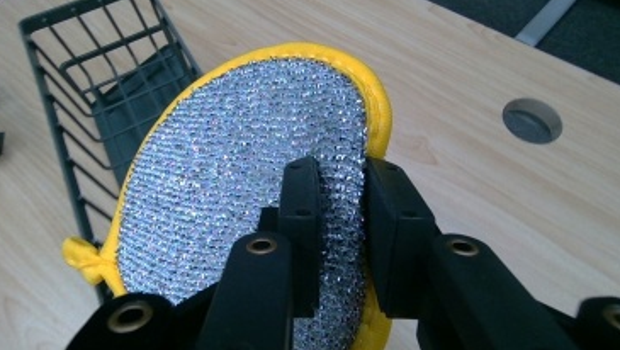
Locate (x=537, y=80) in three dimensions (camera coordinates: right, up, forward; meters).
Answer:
(0.213, 0.088, 0.343)

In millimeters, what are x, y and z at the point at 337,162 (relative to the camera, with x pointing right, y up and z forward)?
(7, 3, 98)

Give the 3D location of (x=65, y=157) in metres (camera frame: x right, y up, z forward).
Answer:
(-0.133, 0.010, 0.199)

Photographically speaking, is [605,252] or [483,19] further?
[483,19]

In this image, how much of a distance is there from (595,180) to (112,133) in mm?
394

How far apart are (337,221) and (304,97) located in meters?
0.04

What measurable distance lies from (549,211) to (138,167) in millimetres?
288

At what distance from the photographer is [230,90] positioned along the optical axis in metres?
0.13

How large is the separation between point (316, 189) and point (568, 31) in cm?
158.2

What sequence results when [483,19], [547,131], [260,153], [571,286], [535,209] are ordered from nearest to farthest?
[260,153]
[571,286]
[535,209]
[547,131]
[483,19]

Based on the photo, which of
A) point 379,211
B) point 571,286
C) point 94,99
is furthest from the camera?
point 94,99

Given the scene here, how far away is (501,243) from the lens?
0.27m

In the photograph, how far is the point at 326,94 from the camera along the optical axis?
0.11 meters

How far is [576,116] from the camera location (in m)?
0.32

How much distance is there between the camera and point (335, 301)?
0.09 meters

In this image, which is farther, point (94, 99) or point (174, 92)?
point (94, 99)

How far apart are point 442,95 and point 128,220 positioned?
290 millimetres

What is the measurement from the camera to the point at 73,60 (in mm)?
285

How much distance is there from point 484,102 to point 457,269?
1.019 ft

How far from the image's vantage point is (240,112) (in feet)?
0.41

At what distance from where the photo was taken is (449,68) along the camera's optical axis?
1.157 feet

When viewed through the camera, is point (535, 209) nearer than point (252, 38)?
Yes

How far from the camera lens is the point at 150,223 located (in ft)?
0.42
